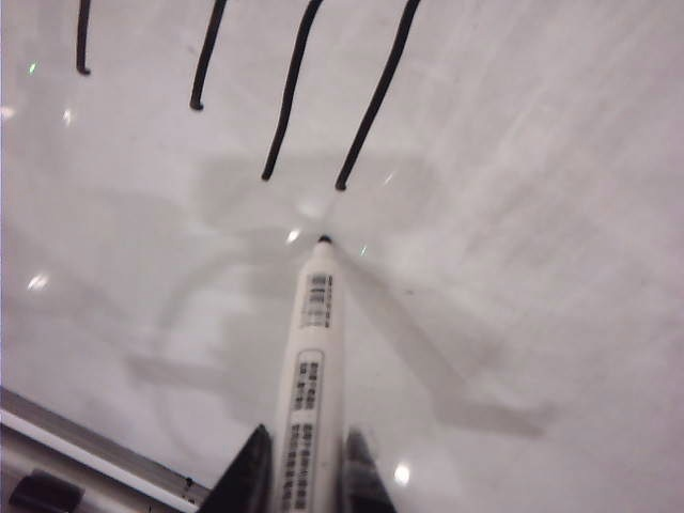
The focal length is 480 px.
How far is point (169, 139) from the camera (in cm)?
16.4
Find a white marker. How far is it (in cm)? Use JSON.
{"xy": [307, 448], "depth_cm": 9.3}
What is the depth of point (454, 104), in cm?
13.9
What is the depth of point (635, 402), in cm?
18.1
